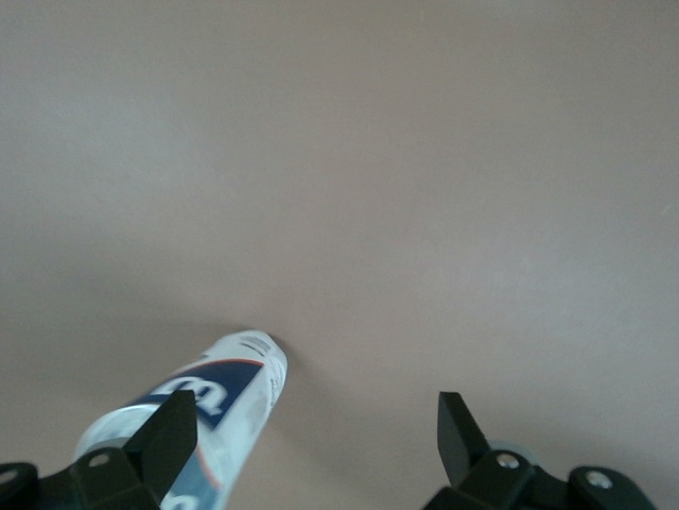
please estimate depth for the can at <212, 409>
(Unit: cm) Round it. The can at <212, 409> sits about 22 centimeters away.
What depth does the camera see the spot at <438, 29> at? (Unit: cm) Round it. I'd estimate 41 centimeters.
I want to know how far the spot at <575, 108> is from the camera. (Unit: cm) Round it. About 41 centimeters from the camera.
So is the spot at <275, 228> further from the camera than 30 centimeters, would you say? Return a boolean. True
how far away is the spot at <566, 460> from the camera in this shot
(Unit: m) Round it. 0.40 meters.
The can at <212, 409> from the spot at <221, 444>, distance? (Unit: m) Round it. Best guess: 0.02 meters.
